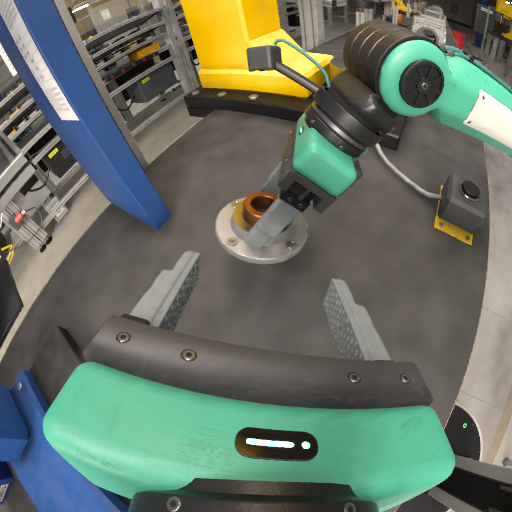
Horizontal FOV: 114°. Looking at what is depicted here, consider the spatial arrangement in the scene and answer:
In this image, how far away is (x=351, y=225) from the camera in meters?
0.39

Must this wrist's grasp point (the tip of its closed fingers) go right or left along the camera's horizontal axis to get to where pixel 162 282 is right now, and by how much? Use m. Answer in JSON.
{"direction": "left", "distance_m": 0.051}

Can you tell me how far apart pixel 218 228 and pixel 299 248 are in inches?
3.77

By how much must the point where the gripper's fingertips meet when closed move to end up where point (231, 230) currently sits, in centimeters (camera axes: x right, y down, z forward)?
(-3.4, -4.4, 12.9)

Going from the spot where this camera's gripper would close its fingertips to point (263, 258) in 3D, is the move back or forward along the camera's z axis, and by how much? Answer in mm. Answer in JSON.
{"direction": "forward", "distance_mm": 106}

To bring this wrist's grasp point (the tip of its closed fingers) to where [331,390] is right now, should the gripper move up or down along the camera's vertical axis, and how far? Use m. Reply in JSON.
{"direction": "down", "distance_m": 0.023}

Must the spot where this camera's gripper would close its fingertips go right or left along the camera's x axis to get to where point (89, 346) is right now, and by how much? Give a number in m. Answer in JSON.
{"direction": "left", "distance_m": 0.053}

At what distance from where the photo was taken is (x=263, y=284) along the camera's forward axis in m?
0.36

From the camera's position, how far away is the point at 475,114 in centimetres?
14.1

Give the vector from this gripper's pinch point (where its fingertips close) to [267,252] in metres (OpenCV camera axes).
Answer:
(0.007, -0.019, 0.111)

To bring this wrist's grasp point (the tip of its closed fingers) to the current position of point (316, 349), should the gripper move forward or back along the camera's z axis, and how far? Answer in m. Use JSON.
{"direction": "forward", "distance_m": 0.142}

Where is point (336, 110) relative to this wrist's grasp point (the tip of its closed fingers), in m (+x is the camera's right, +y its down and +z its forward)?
(0.055, -0.124, 0.001)

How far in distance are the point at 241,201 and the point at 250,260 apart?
8.0 cm

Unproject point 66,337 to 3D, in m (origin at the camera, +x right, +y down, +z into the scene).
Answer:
(-0.327, 0.141, 0.343)

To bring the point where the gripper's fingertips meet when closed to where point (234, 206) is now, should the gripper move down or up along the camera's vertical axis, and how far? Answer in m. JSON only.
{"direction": "up", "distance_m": 0.078}

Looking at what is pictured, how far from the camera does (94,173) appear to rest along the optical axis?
0.41m

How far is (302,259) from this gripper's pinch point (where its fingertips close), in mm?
220

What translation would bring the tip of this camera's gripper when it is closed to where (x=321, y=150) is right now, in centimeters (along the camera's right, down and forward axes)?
(4.2, -9.1, 0.6)

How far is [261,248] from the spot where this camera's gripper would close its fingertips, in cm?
11.6
